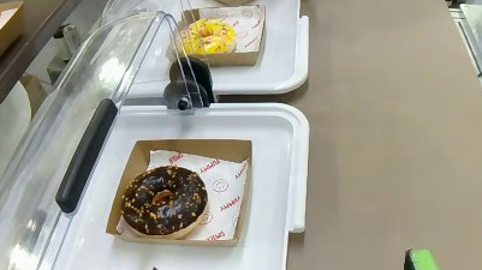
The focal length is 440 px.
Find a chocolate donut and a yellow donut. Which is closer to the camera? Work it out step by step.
Chocolate donut: at (165, 201), depth ≈ 45.1 cm
Yellow donut: at (207, 36), depth ≈ 65.4 cm
Compare the depths: 45.1 < 65.4
Answer: chocolate donut
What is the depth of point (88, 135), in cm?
28.5
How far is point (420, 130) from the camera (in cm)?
52.0
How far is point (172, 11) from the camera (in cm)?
45.3
